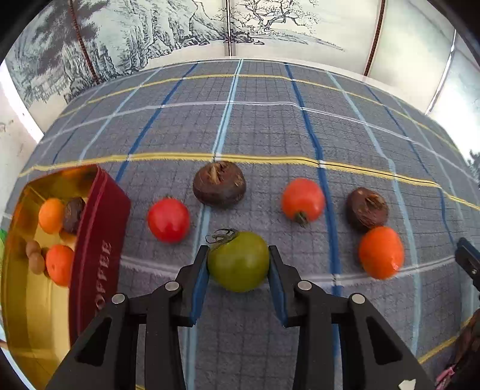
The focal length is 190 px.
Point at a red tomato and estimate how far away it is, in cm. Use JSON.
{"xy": [169, 220], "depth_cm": 11.6}
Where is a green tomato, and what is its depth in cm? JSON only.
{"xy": [238, 261], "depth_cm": 9.5}
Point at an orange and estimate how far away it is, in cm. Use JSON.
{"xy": [381, 252], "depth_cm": 9.4}
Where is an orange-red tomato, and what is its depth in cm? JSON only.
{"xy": [303, 199], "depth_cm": 12.1}
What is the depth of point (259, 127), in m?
0.197
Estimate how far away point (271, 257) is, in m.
0.102
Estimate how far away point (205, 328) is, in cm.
10.3
